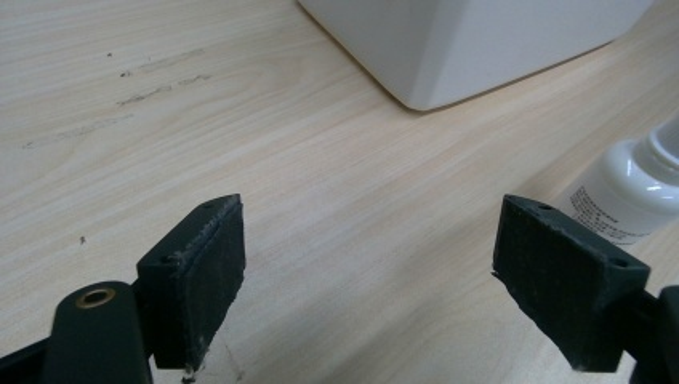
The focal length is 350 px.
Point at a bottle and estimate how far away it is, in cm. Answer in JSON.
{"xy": [633, 188], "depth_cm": 11.2}
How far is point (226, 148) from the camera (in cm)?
17.4
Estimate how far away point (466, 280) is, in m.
0.144
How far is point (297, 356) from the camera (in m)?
0.123
